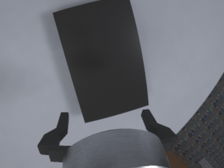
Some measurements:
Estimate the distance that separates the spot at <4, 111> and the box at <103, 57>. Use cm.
26.0cm
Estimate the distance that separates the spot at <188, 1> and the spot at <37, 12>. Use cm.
33.3cm
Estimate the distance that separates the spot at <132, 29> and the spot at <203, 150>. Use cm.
233.8cm
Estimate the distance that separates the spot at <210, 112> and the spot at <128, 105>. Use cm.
180.8cm
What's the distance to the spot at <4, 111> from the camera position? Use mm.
303mm
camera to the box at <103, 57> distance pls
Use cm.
27.1cm
